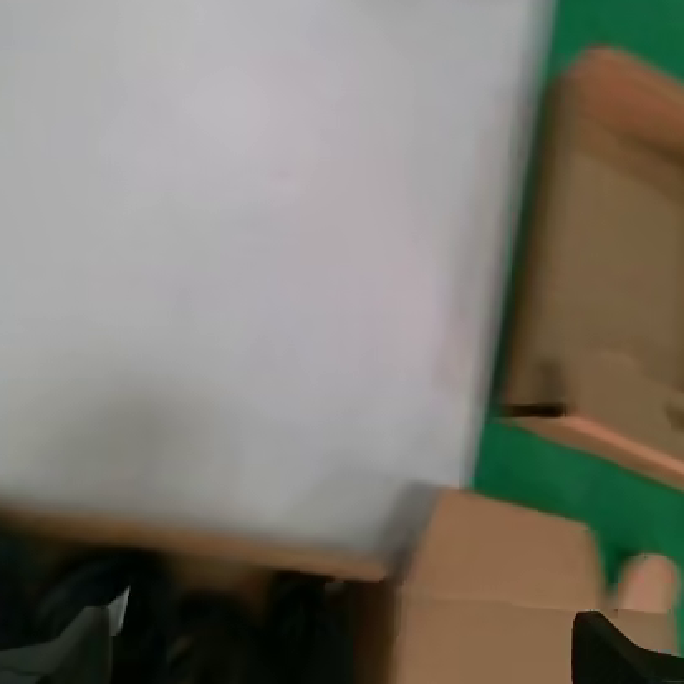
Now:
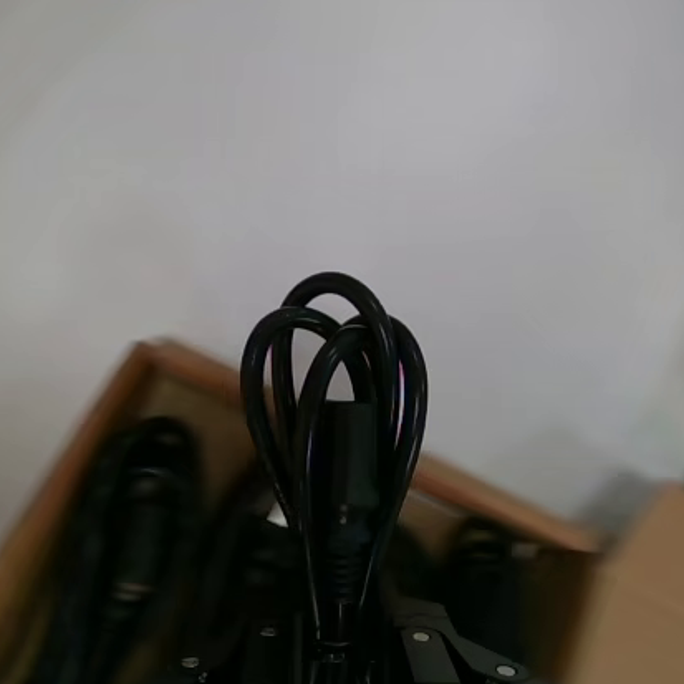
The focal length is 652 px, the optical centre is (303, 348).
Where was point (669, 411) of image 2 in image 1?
[438, 417]
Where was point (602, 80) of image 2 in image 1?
[322, 123]
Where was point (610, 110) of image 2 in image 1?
[335, 150]
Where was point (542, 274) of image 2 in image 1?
[302, 318]
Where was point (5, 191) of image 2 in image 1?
out of view
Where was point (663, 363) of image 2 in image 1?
[425, 375]
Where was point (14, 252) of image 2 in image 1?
out of view
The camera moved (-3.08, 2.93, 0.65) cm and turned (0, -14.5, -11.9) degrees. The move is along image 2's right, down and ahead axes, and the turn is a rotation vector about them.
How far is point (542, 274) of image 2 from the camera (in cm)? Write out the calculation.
Same point in image 1: (302, 318)
Lens distortion: small
Without the rotation = (302, 318) rotated by (0, 14.5, 11.9) degrees = (476, 335)
Parallax in x = 476 - 542 = -66 px
Pixels from centre = 476 - 303 = 173 px
Depth = (focal length × move right - pixels from centre × move ahead) / parallax = (652 × (-3.08) - 173 × 0.65) / (-66) = (-2008.16 - 112.45) / (-66) = -2120.61 / (-66) = 32.1 cm
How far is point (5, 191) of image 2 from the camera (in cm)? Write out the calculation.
Same point in image 1: out of view, so can't triangulate
Estimated depth ≈ 27.3 cm
